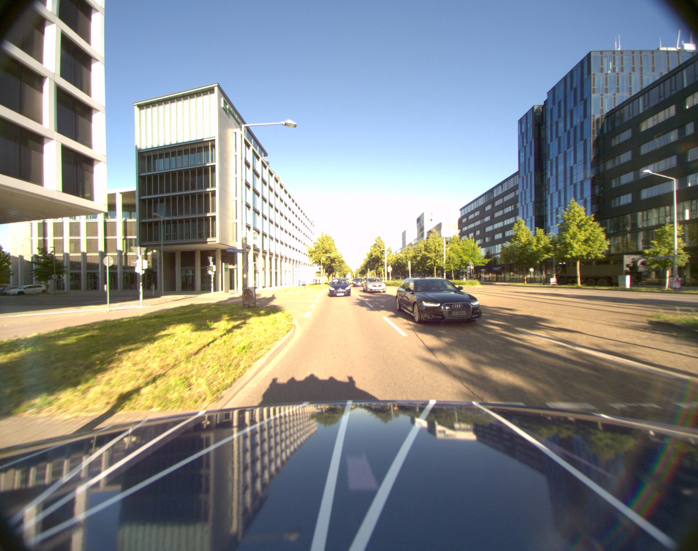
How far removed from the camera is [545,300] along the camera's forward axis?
1389cm

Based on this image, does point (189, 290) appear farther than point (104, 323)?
Yes

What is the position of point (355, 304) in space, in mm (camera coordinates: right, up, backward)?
(320, -1629, -14981)

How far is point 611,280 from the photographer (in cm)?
2983

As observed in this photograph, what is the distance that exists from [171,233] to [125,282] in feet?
82.9

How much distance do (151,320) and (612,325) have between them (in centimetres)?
1700

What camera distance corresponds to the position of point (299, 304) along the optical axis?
15978mm

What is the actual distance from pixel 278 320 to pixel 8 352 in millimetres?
6612

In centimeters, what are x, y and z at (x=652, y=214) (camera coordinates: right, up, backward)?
(4513, 951, -3661)

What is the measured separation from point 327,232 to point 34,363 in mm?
48702

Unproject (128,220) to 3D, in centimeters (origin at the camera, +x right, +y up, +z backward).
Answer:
(-4559, 1187, -5038)

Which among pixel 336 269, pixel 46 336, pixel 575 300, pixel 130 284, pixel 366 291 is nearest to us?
pixel 46 336

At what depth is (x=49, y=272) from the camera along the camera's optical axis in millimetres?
38332

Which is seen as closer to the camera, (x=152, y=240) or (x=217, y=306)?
(x=217, y=306)

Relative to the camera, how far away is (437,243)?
50.4 m

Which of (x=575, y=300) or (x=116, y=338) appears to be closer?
(x=116, y=338)

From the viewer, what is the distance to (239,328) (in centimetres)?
811

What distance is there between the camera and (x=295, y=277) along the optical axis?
7172cm

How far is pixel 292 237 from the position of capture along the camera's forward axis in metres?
67.9

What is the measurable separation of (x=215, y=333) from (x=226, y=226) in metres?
31.4

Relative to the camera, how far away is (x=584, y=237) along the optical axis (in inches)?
1198

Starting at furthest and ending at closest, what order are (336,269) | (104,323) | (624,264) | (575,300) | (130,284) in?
(336,269)
(130,284)
(624,264)
(575,300)
(104,323)

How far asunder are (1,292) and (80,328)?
51752 millimetres
